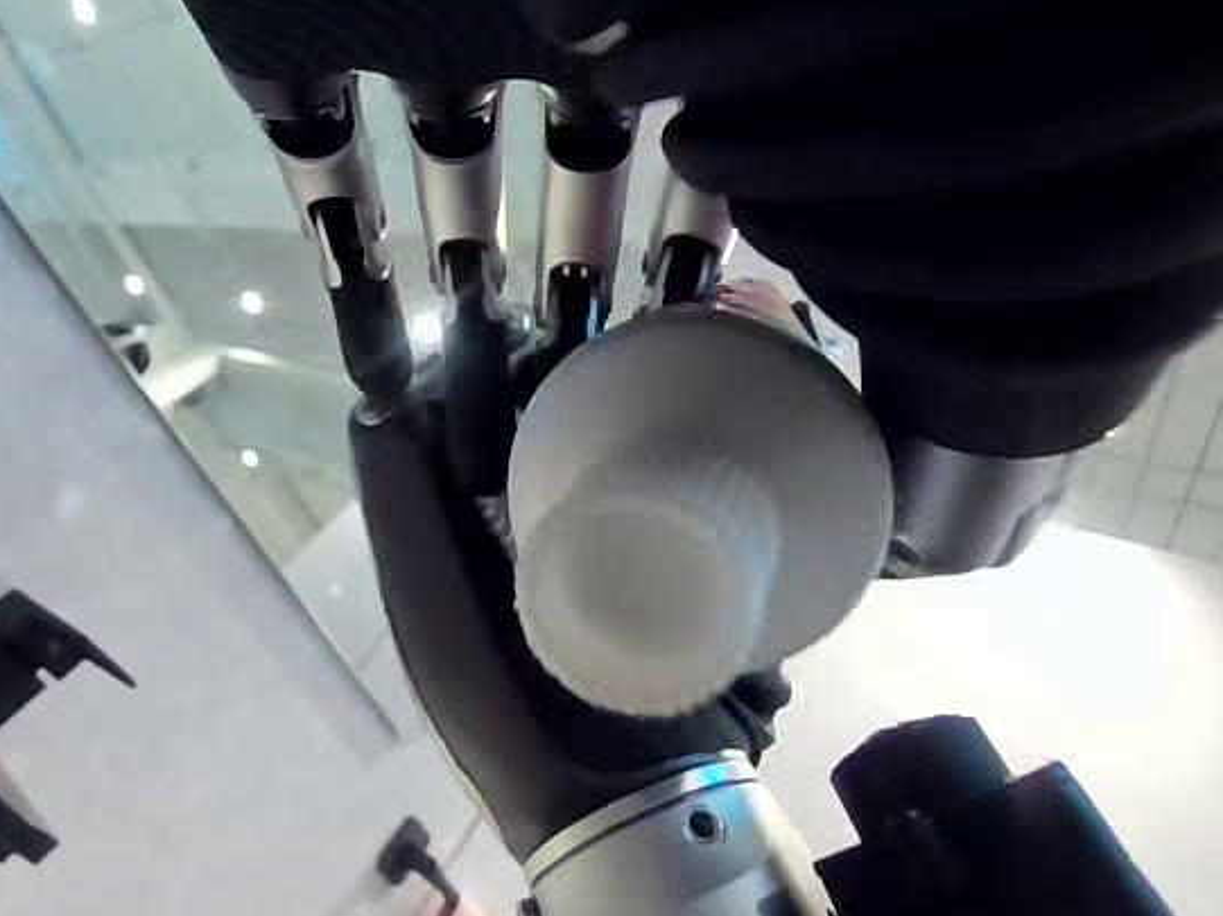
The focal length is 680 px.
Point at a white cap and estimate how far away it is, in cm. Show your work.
Location: (692, 507)
Opposite edges: (518, 592), (860, 405)
Apparent span = √((860 - 518)² + (592 - 405)²) = 390 px
Actual span ≈ 4.1 cm
Depth = focal length × actual span / apparent span = 680 × 4.1 / 390 = 7.1 cm
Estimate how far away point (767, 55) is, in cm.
5.3
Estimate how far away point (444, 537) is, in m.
0.117
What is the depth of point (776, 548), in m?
0.071
